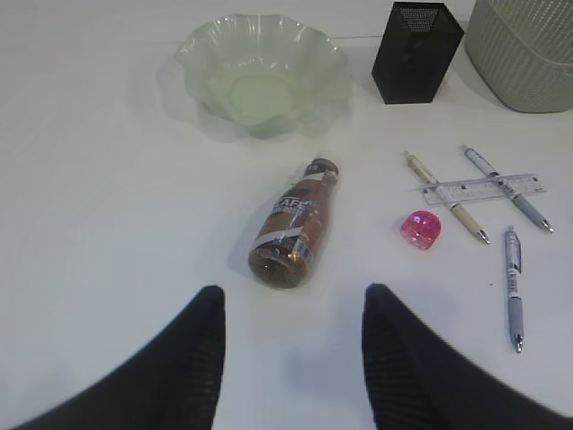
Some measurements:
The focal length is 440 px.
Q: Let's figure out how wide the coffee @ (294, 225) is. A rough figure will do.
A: 6 cm
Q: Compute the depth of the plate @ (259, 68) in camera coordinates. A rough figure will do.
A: 62 cm
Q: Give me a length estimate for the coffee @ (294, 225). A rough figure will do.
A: 15 cm
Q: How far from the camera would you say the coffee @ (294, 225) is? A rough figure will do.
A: 40 cm
